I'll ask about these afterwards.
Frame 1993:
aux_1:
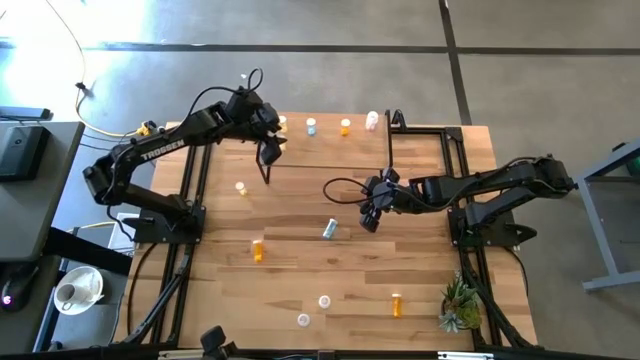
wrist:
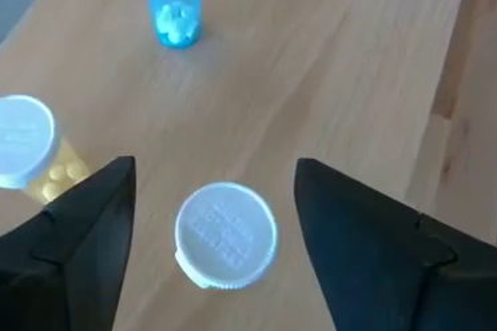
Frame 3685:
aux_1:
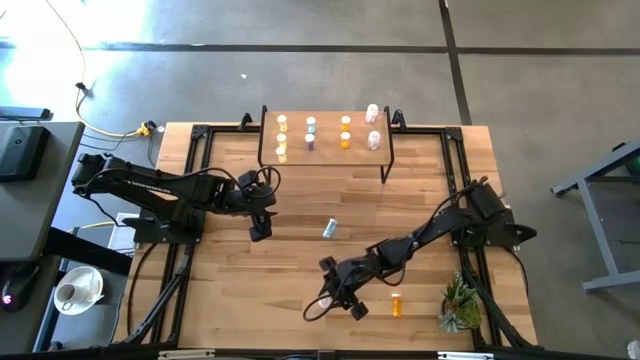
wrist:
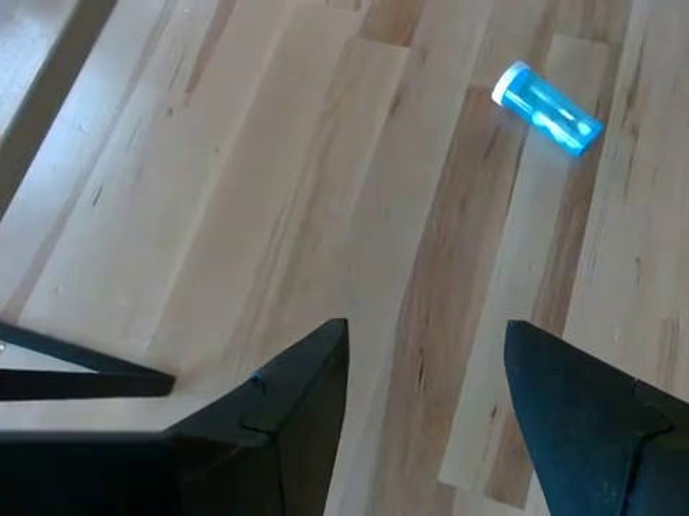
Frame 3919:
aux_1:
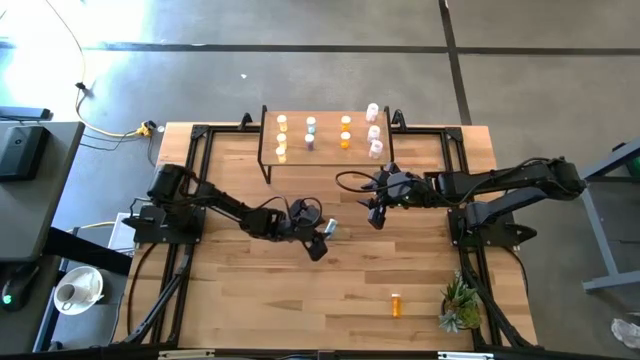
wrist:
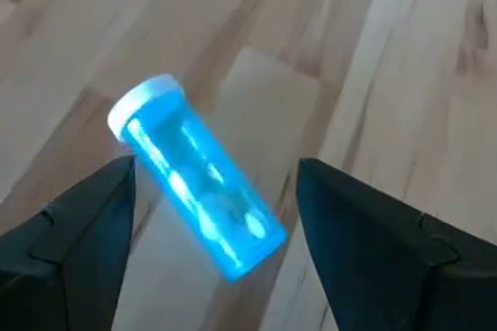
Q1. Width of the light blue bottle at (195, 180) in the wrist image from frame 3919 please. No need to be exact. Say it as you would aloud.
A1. Two centimetres.

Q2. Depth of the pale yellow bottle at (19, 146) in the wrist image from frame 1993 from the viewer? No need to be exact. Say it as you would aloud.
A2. Thirteen centimetres.

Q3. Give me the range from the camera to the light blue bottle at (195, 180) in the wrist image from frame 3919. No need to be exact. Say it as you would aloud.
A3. Thirteen centimetres.

